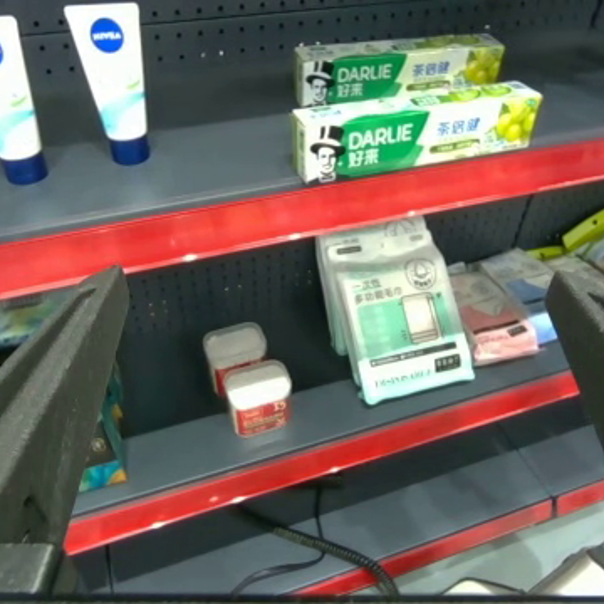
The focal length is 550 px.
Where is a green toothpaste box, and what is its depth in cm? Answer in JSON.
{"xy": [358, 140], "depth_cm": 45.4}
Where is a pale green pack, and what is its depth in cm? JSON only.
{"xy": [410, 358], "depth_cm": 81.6}
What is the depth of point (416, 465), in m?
1.17
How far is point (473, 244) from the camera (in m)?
1.00
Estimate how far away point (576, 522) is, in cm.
121.0
